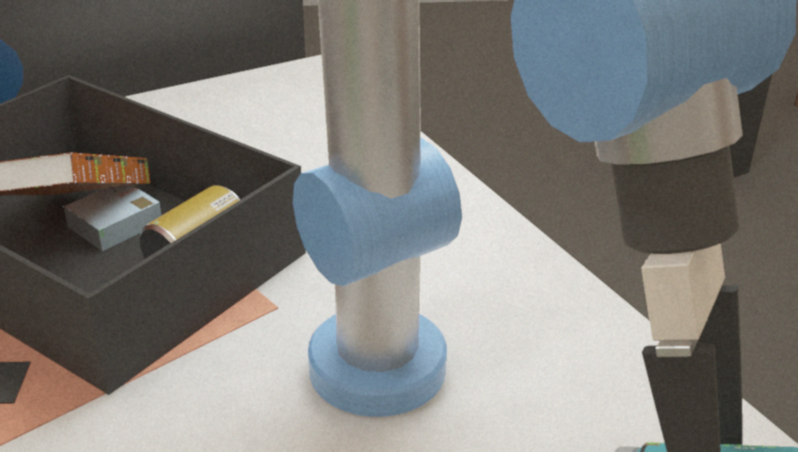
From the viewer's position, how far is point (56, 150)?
51.88 inches

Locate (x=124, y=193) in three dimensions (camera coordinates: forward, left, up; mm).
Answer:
(1218, 338, 40)

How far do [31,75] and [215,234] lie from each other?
70.2 centimetres

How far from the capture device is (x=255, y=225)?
3.523ft

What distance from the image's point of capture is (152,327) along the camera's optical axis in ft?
3.248

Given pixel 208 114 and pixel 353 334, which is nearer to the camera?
pixel 353 334

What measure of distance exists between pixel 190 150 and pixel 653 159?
779 mm

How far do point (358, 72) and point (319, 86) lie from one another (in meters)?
0.782

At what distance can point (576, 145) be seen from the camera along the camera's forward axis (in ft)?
8.813

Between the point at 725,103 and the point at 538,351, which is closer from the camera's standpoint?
the point at 725,103

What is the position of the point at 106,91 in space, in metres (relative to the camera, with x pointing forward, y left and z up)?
(1.259, 0.373, 0.171)

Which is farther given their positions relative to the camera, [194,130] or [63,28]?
[63,28]

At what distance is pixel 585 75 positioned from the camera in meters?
0.528

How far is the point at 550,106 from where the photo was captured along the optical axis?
0.560m

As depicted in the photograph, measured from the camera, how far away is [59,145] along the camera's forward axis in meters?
1.319

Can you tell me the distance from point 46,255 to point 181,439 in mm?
356

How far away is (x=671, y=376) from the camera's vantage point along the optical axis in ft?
1.830
